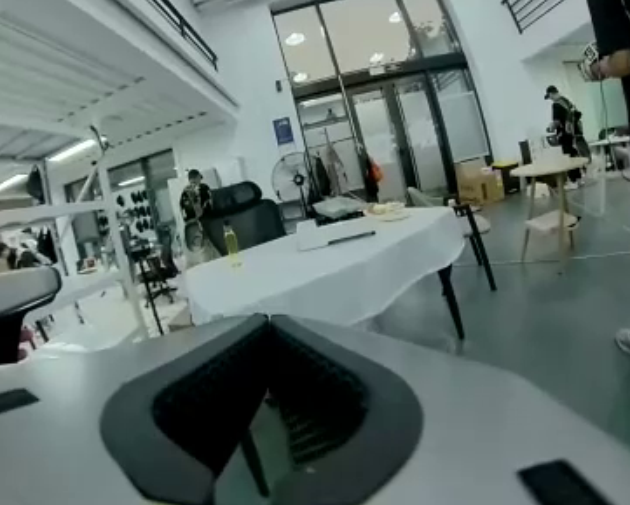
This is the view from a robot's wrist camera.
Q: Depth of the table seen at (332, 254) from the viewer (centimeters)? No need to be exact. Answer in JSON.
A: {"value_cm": 97}
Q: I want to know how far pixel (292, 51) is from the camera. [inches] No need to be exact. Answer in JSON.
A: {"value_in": 154}
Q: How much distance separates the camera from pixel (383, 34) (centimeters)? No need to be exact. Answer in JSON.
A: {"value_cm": 388}
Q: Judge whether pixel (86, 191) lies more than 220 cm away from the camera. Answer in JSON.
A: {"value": false}
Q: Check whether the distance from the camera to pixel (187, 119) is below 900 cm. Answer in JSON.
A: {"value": true}
